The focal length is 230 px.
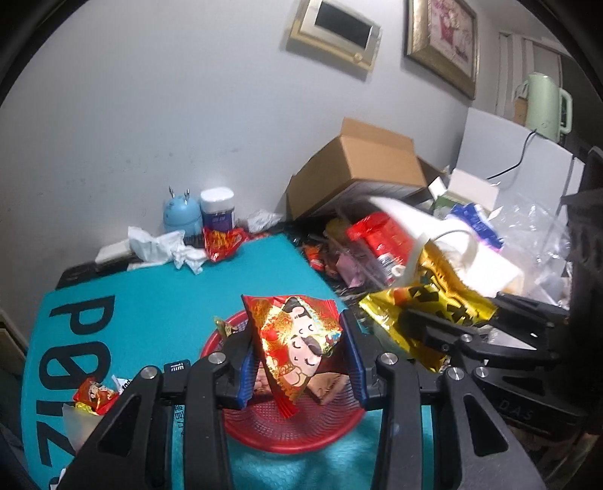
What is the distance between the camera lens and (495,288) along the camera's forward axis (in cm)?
21.4

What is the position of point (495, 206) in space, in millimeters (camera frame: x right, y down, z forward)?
(454, -113, 388)

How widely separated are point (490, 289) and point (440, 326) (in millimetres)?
193

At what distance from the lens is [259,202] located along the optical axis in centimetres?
53.8

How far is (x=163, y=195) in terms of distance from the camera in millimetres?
416

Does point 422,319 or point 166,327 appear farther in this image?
point 166,327

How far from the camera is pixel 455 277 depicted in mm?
127

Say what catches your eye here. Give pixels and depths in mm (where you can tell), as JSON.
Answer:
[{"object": "red mesh basket", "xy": [301, 429]}, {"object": "cardboard box", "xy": [362, 170], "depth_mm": 361}, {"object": "blue figurine", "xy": [181, 215], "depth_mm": 395}, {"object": "teal mat", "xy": [150, 302], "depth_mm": 315}, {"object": "white-lidded jar", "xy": [218, 209], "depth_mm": 435}]

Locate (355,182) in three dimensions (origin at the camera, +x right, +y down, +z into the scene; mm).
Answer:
(92, -122, 369)

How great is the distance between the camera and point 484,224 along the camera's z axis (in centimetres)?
34.4

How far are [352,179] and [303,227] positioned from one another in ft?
0.723

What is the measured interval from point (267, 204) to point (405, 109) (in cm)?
52.7

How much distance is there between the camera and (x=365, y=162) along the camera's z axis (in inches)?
14.54

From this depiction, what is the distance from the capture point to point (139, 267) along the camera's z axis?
0.373 m

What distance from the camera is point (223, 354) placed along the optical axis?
0.261 ft

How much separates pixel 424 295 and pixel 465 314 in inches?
1.27

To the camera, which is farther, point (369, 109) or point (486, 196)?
point (369, 109)

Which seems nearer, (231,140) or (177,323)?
(177,323)
